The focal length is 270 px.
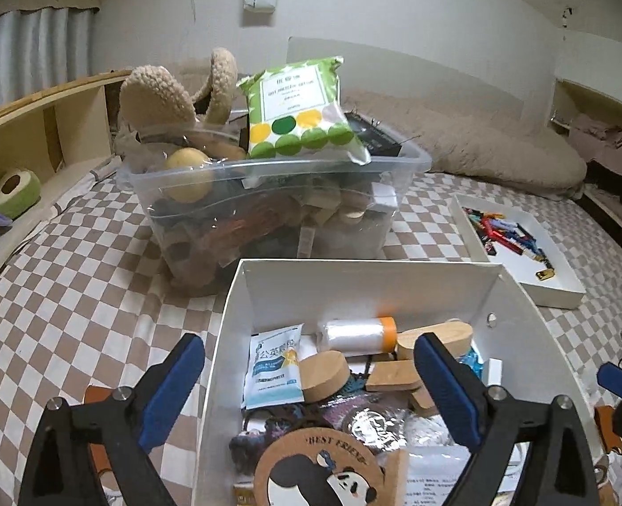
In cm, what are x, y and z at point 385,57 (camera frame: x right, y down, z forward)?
(29.5, -77.3, 84.2)

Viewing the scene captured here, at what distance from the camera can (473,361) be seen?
260 millimetres

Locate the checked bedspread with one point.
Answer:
(66,294)

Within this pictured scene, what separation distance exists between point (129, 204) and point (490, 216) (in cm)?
86.1

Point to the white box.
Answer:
[354,276]

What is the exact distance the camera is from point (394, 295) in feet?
0.935

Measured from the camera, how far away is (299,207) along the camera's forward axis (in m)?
0.319

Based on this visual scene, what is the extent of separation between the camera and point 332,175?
0.990 feet

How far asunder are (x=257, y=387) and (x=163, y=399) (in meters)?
0.183

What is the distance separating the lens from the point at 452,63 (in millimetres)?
839

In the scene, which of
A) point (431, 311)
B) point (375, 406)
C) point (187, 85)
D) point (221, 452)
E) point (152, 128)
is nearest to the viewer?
point (221, 452)

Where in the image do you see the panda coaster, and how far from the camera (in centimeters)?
(318, 484), 13.7 centimeters

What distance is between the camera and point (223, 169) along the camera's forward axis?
0.792 feet

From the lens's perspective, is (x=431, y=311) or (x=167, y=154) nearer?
(x=167, y=154)

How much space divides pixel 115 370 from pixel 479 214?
77.1 centimetres

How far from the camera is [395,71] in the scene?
879 millimetres

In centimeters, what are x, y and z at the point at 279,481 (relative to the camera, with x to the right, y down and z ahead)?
(-2.0, 15.2, 13.4)

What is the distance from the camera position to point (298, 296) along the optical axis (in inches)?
10.97

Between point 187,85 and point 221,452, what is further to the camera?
point 187,85

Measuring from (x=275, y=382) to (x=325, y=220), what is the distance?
0.203 metres
